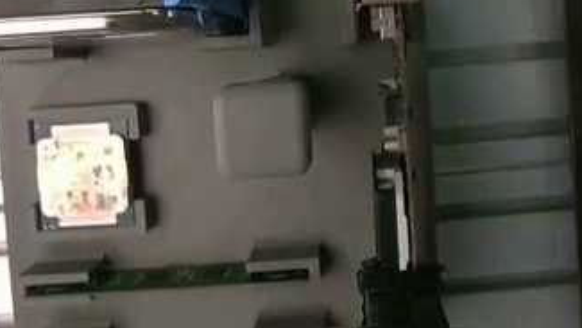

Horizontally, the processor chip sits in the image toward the left.
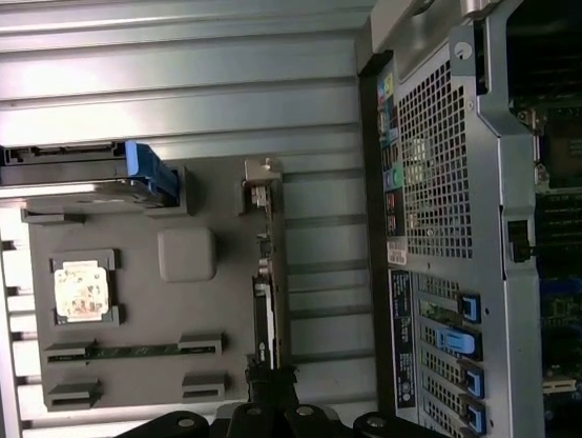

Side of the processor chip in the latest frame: left.
